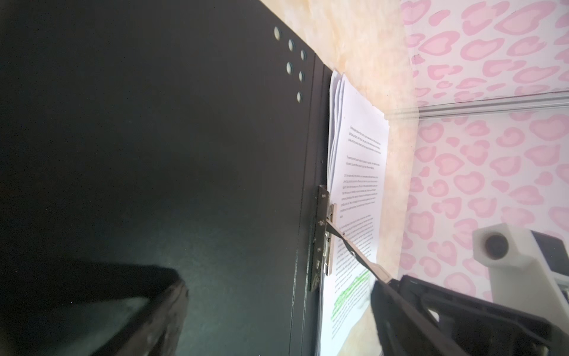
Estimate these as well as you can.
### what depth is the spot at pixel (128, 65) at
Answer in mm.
About 73 millimetres.

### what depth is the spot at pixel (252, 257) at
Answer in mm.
About 131 millimetres.

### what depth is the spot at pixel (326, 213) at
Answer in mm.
About 191 millimetres.

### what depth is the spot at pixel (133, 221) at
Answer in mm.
About 79 millimetres.

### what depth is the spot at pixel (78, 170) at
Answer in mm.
About 66 millimetres.

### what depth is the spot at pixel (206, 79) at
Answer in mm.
About 97 millimetres.

